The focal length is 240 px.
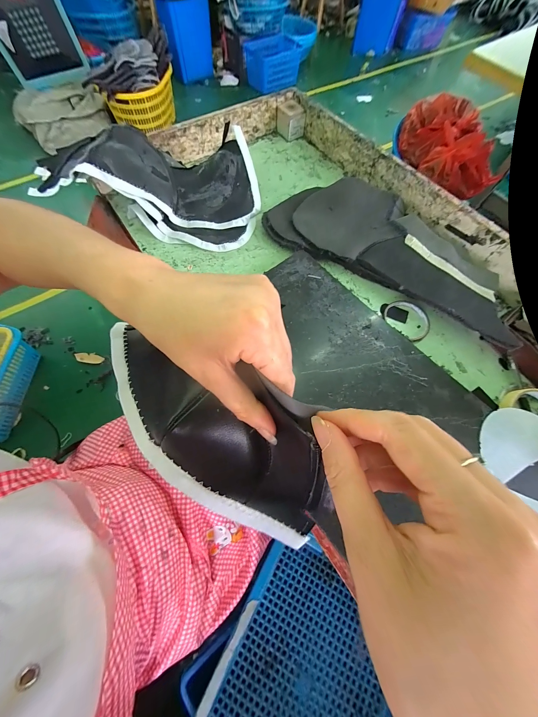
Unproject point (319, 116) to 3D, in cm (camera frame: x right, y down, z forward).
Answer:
(11.9, -56.9, 57.4)

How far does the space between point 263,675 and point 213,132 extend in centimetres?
112.1

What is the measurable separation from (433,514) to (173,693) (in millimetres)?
954

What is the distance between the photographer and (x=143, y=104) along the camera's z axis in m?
1.561

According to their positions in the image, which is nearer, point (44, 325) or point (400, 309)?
point (400, 309)

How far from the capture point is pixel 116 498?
32.2 cm

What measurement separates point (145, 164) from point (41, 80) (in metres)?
2.383

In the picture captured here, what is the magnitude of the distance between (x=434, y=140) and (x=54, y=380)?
2030 millimetres

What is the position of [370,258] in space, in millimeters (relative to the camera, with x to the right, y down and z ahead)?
(185, -183, 448)

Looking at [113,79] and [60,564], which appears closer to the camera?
[60,564]

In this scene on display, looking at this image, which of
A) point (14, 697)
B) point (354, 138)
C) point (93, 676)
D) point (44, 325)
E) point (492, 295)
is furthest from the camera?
point (44, 325)

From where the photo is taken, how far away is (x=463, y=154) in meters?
1.036

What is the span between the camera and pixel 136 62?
1467 millimetres

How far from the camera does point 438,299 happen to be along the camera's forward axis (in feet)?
1.353

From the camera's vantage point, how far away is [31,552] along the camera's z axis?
184 mm

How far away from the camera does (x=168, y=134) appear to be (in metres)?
0.523

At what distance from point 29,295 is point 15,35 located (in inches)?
69.71

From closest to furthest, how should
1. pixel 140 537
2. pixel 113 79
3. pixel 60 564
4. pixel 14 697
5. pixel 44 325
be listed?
pixel 14 697 < pixel 60 564 < pixel 140 537 < pixel 44 325 < pixel 113 79

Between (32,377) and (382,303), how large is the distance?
1439 millimetres

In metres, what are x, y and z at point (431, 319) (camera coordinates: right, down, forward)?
(0.298, -0.071, 0.447)

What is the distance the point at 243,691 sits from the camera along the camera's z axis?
1.443 feet

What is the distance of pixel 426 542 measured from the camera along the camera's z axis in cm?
8.5

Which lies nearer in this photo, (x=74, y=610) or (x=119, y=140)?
(x=74, y=610)
